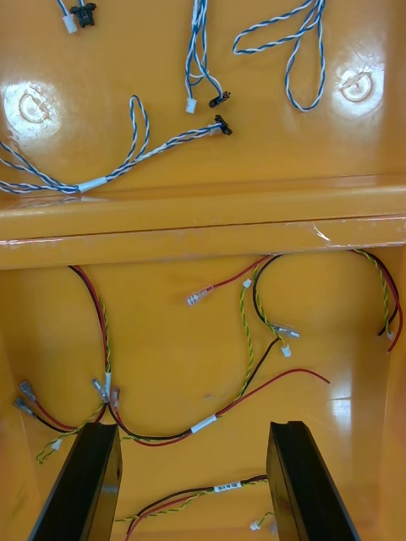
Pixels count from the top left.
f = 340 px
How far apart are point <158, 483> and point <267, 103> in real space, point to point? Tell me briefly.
Roughly 0.31 m in a straight line.
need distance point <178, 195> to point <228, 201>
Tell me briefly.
~0.03 m
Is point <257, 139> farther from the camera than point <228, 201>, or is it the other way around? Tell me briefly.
I think point <257, 139>.
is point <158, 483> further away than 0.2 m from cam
yep
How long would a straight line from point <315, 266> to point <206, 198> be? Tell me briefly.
~0.12 m
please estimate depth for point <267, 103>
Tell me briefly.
About 0.21 m.
